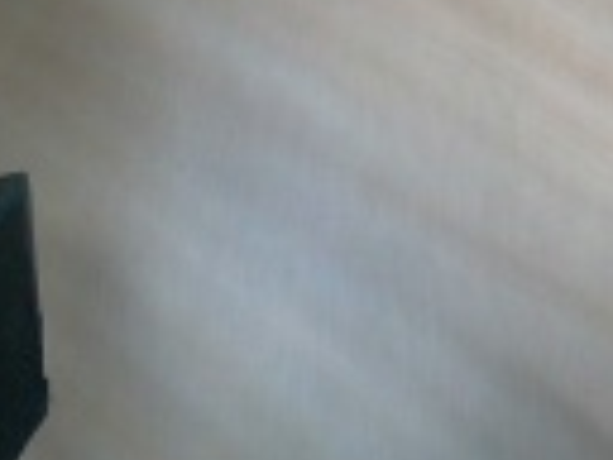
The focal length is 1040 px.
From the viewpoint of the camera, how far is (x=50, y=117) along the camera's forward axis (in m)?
0.15

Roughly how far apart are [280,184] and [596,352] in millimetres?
46

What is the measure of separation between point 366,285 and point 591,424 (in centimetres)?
3.2

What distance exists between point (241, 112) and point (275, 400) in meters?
0.04

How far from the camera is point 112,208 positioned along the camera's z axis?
0.14 meters

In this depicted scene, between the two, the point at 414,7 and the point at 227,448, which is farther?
the point at 414,7

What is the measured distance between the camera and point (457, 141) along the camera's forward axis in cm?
14.4

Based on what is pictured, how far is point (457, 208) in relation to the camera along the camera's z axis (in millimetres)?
139

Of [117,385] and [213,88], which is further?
[213,88]

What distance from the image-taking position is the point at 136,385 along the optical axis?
12.5 cm

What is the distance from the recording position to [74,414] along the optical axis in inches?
4.84

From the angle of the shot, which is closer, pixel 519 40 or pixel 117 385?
pixel 117 385

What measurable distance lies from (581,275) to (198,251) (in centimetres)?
4.9

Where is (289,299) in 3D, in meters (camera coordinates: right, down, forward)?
(-0.002, 0.009, 0.131)

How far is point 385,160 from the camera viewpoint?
0.14 metres

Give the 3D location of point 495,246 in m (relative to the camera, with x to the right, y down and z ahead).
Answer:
(0.025, 0.002, 0.135)

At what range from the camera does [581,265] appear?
13.4cm

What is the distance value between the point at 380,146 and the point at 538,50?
30 mm

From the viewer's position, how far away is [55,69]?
15.0 cm

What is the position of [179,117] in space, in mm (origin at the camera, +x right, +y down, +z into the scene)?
(-18, -16, 146)

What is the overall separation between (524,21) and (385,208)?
41 mm
